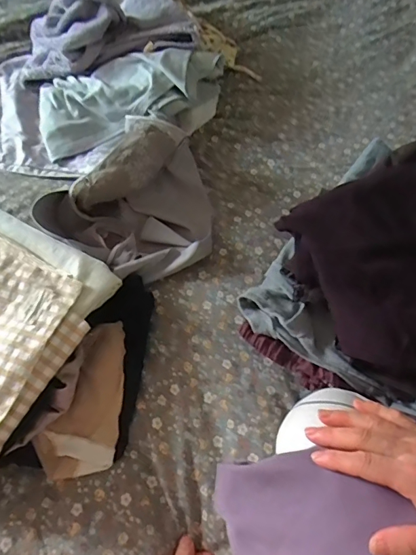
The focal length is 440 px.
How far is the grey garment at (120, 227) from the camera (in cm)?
64.9
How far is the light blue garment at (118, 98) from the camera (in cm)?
76.9
